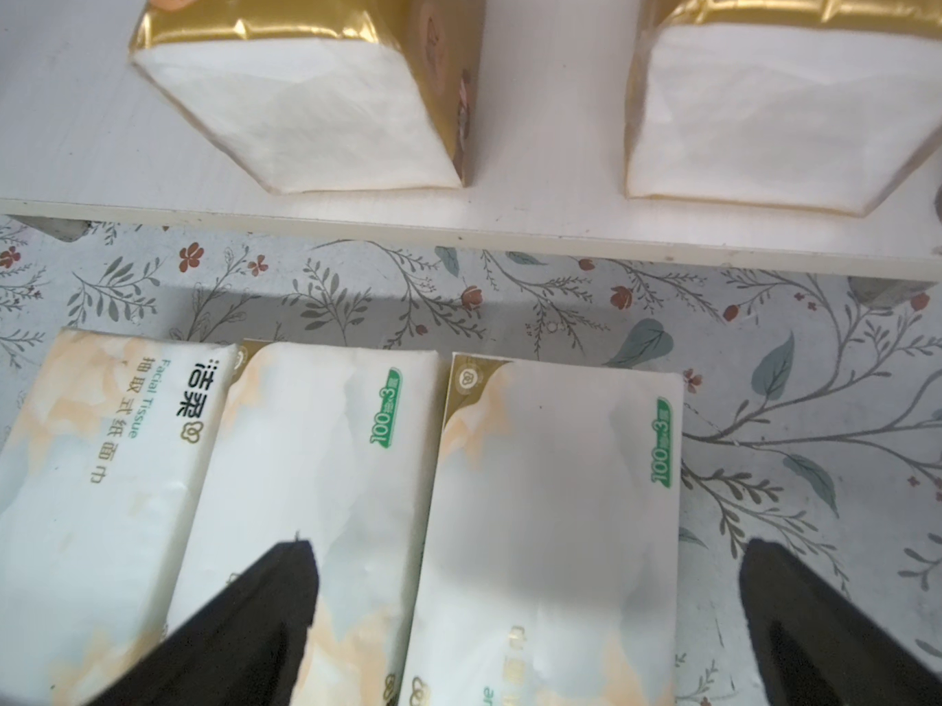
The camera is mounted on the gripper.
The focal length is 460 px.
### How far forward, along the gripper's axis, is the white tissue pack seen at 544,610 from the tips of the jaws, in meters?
Around 0.028 m

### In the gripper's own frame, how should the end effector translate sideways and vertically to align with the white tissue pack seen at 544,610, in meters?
Right 0.005 m and down 0.056 m

